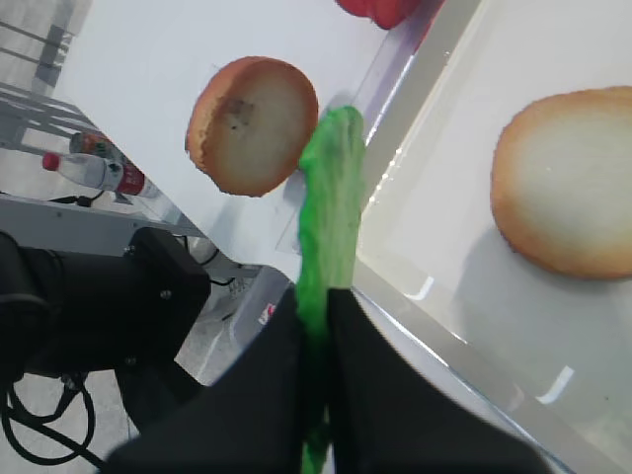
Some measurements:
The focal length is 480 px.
* **closer: point (17, 139) or point (212, 354):** point (17, 139)
* **shallower of point (435, 94) and point (609, 307):** point (609, 307)
* **point (85, 143) distance from lens:** 1094 mm
